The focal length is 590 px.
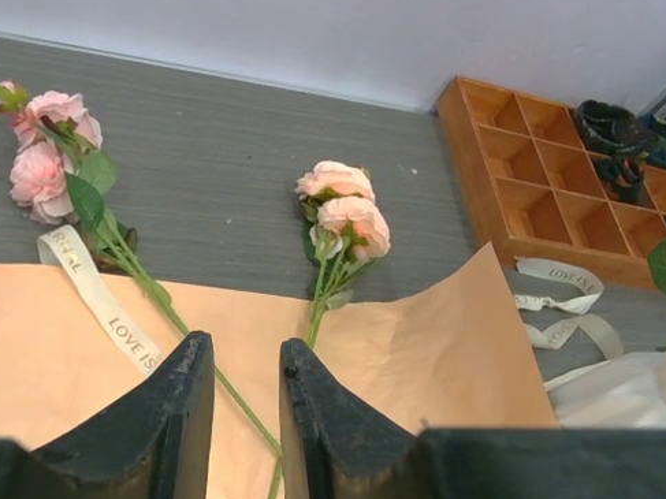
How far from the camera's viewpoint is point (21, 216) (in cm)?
47.3

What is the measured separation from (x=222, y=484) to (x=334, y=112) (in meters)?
0.469

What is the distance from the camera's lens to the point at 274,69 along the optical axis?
2.340 ft

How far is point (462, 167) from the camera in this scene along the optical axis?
75.2cm

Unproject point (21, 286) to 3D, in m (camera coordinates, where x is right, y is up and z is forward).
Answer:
(-0.246, -0.028, 0.436)

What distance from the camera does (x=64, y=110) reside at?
48.5 cm

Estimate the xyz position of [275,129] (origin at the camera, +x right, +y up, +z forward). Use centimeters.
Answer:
(-6.7, 13.5, 67.2)

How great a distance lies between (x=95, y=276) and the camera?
453 millimetres

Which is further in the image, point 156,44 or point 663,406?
point 156,44

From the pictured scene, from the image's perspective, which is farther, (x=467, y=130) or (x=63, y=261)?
(x=467, y=130)

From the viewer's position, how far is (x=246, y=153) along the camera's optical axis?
63.0cm

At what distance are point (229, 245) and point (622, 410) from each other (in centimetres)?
34.0

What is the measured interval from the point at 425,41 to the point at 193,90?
289mm

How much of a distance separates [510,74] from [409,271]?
34.6 cm

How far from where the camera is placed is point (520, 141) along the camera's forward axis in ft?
2.575

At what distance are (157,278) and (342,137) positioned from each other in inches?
12.22

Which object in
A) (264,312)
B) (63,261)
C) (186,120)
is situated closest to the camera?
(63,261)

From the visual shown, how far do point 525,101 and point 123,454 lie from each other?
842mm

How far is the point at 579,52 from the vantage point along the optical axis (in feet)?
2.665

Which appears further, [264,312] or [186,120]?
[186,120]

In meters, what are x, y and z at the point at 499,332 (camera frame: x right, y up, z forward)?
(0.126, -0.065, 0.473)

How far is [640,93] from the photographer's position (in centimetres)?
90.0

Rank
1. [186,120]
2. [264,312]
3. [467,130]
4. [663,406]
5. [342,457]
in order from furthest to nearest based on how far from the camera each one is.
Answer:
[467,130], [186,120], [264,312], [663,406], [342,457]
